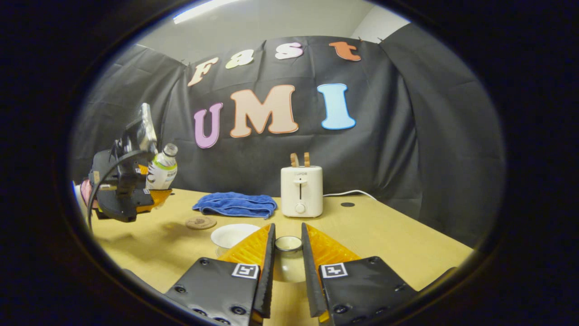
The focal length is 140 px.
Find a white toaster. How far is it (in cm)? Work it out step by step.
Location: (302, 180)
Edges: (281, 191), (322, 191)
Size in pixels = 322 − 281 = 41 px
Physical size ≈ 13.0 cm
Depth = focal length × physical size ÷ size in pixels = 140 × 13.0 ÷ 41 = 44.4 cm
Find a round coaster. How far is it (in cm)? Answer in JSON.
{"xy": [200, 222], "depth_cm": 34.8}
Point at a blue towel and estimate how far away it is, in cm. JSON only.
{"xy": [232, 204], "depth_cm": 47.3}
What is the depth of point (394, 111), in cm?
58.1
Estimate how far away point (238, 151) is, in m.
0.83
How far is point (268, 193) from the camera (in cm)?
80.8
